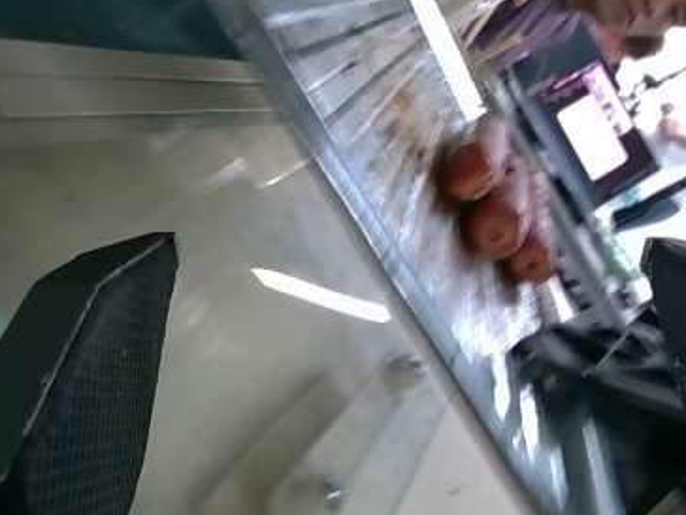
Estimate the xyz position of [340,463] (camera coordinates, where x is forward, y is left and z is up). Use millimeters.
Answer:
(282, 1, -76)

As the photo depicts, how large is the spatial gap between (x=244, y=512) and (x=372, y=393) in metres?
0.113

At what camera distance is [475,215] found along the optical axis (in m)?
0.221

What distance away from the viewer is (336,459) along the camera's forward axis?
11.06 inches

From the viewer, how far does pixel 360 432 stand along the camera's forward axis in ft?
1.001

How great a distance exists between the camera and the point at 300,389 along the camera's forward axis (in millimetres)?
278

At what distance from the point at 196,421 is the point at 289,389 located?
54 millimetres

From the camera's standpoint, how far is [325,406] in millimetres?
289

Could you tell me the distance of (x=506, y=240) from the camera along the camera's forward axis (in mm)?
220

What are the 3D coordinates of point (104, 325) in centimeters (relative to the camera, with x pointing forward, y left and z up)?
(7.6, 2.4, -0.7)

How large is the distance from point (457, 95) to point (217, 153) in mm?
99

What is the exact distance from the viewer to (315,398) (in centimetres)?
28.5

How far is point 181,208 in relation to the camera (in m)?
0.261

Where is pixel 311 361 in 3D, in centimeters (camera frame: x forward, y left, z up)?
(29.5, 1.2, -4.0)

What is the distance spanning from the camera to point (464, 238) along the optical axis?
0.212 metres

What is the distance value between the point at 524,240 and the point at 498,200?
0.017 m
